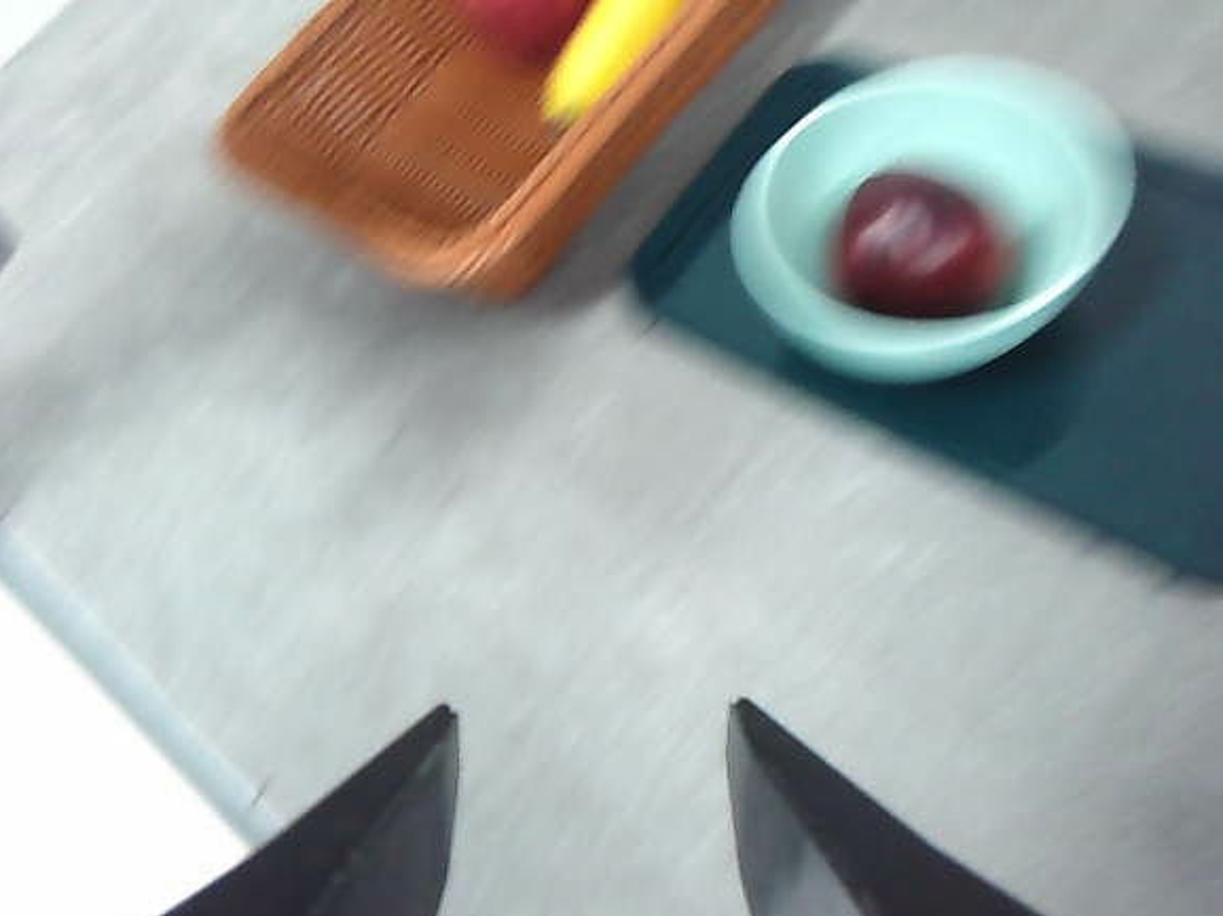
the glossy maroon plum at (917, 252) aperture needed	5.8 cm
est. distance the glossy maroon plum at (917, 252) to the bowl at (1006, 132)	7.2 cm
